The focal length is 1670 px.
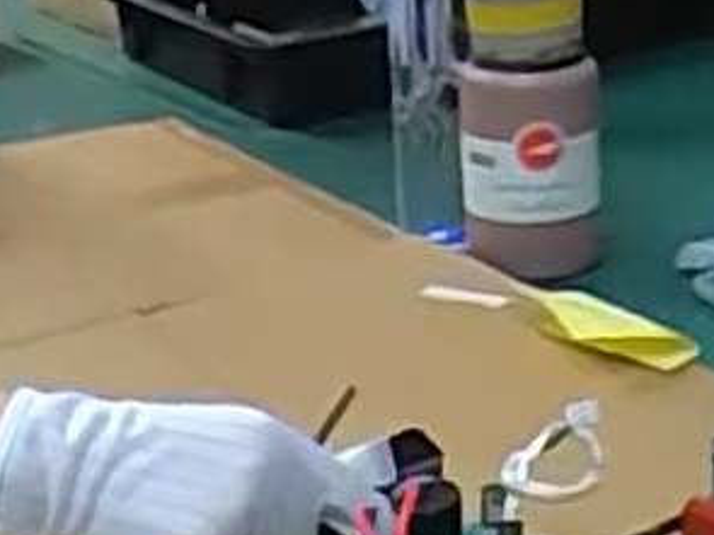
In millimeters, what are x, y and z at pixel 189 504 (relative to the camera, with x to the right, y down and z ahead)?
(-61, 87, 618)

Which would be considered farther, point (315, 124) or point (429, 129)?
point (315, 124)

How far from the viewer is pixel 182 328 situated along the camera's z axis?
3.643ft

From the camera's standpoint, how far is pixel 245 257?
45.32 inches

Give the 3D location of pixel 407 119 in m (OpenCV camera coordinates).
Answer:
(0.036, -0.104, 1.181)

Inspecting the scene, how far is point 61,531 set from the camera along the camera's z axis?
624mm

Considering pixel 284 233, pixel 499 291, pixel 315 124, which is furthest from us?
pixel 315 124

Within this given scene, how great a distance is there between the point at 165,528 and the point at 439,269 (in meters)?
0.481

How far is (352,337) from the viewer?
1.046 m

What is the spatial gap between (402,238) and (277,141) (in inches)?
13.02

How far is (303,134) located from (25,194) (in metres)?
0.246

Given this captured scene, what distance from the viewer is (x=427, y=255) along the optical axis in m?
1.105

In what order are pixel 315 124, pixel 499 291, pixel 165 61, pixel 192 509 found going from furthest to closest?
1. pixel 165 61
2. pixel 315 124
3. pixel 499 291
4. pixel 192 509

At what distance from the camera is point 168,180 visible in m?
1.336

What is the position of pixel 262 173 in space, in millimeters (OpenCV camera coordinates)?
(-73, -73, 1308)

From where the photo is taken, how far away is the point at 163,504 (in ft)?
2.035

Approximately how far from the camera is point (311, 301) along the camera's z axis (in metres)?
1.095

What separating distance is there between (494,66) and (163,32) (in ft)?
2.325

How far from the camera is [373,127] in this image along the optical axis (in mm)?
1413

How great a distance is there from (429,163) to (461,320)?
22.4 centimetres

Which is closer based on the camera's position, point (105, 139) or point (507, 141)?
point (507, 141)

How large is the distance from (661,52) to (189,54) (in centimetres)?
46.2

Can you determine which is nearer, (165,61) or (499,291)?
(499,291)
